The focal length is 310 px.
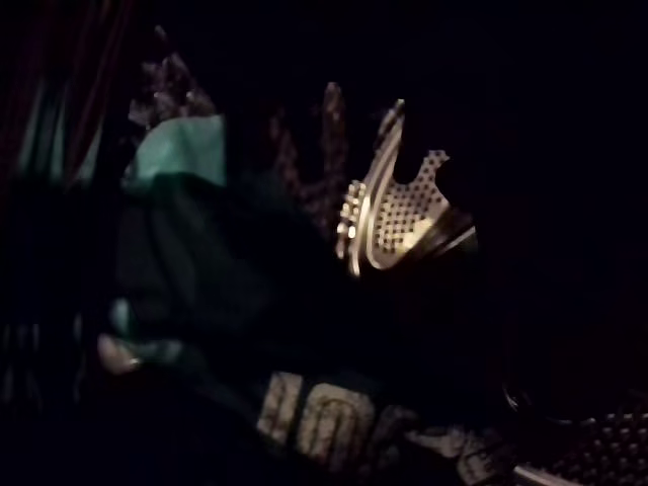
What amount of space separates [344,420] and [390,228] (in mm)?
45

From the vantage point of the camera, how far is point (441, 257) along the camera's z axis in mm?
64

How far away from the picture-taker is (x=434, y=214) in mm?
66

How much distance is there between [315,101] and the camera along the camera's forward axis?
76 mm

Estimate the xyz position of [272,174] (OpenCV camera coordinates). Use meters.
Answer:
(-0.017, -0.022, 0.088)

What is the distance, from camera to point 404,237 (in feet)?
0.229

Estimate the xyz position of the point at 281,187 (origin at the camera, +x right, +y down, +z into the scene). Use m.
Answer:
(-0.014, -0.018, 0.087)

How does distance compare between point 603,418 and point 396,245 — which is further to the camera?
point 396,245

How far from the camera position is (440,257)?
0.065 meters

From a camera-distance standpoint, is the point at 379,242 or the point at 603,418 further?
the point at 379,242

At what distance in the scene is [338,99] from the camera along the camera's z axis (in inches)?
2.85

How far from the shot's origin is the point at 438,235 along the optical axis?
0.065 metres

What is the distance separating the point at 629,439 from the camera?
50 millimetres

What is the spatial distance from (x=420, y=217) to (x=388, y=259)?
0.012m

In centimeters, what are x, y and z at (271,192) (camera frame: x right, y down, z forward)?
(-1.8, -1.7, 8.8)

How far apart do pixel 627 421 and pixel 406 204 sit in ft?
0.176

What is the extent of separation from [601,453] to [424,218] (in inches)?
1.97

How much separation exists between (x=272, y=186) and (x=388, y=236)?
0.038 meters

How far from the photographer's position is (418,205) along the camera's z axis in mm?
68
